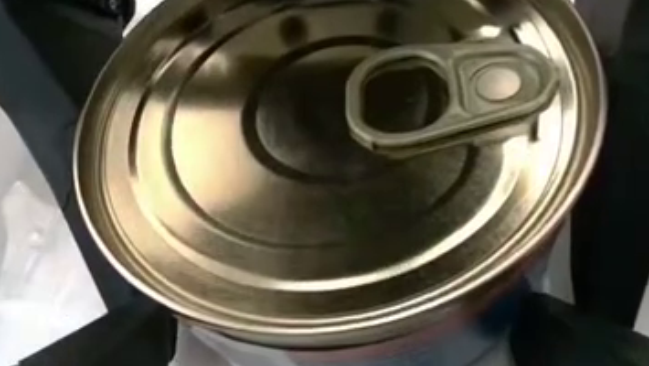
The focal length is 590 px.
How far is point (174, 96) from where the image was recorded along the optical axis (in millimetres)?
99

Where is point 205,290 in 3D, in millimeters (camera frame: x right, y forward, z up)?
(-16, 80, -15)

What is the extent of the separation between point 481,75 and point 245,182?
0.038 m

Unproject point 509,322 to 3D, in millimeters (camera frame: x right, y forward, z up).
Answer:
(32, 104, -25)

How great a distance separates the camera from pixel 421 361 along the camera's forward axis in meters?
0.089

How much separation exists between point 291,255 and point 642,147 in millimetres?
54

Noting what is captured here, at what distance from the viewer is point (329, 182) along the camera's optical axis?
0.087m

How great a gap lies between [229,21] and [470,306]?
0.207 ft

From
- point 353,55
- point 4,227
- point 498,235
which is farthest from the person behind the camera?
point 4,227

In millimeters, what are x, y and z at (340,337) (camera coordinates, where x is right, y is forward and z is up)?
(2, 76, -20)

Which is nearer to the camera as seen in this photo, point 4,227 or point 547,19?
point 547,19

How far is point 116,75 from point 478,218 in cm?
6.5

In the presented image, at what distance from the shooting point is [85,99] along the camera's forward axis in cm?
10.6

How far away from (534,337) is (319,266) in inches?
1.64

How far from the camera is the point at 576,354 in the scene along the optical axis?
3.39 inches

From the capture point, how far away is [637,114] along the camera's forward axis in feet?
0.290

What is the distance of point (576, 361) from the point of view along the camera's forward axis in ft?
0.283

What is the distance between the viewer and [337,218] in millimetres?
84

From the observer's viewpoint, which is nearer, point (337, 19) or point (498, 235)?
point (498, 235)

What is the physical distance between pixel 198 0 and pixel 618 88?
0.070 m

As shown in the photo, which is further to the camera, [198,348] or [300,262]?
[198,348]

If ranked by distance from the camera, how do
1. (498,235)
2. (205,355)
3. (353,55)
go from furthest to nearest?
(205,355), (353,55), (498,235)

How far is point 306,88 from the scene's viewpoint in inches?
3.79
